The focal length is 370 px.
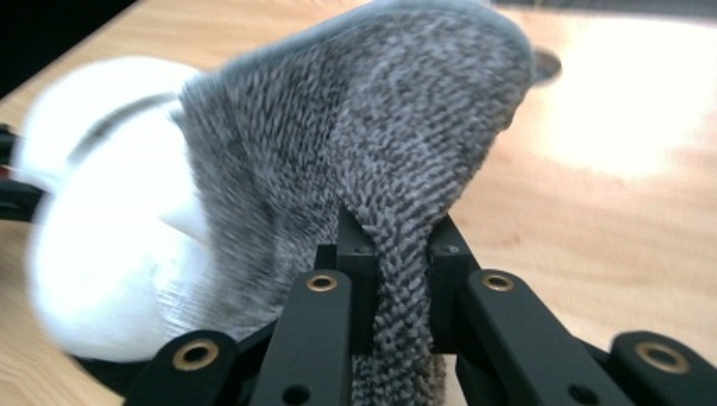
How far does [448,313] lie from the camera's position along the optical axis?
0.258 ft

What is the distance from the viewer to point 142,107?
18.4cm

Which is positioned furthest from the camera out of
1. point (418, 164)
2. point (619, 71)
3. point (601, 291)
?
point (619, 71)

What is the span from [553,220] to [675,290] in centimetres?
6.6

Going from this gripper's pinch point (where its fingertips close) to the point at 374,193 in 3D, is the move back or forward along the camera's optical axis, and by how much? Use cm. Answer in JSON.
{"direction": "back", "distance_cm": 2.7}

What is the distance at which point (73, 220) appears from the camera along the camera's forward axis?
15.2 centimetres

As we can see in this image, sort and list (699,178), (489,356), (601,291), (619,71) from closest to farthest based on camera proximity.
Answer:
(489,356), (601,291), (699,178), (619,71)

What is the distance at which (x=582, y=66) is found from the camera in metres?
0.29

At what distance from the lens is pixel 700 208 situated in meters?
0.21

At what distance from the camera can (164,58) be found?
1.396ft

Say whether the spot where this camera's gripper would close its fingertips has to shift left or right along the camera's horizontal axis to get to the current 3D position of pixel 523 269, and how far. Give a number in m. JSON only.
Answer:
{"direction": "right", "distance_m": 0.086}

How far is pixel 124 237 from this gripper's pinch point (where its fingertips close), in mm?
107

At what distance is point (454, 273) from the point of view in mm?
77

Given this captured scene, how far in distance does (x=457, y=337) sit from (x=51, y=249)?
6.25 inches

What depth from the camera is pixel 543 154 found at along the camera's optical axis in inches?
9.93

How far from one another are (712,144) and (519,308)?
26.5 cm

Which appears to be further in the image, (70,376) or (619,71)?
(619,71)

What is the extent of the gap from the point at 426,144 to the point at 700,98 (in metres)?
0.29

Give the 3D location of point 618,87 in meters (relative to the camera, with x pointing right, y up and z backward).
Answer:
(0.196, 0.087, -0.275)

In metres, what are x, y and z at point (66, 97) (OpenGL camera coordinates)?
(-0.158, 0.057, -0.198)

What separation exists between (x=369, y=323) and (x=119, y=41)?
1.826 feet

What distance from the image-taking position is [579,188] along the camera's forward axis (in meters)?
0.23

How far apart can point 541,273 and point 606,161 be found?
0.10 metres

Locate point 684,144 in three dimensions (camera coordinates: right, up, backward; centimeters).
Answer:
(21.1, 3.8, -23.6)

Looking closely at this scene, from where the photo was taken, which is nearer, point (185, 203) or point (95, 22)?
point (185, 203)

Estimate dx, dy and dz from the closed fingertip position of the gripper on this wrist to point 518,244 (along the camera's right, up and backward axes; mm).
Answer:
(87, -18, -106)

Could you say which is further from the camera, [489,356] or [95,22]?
[95,22]
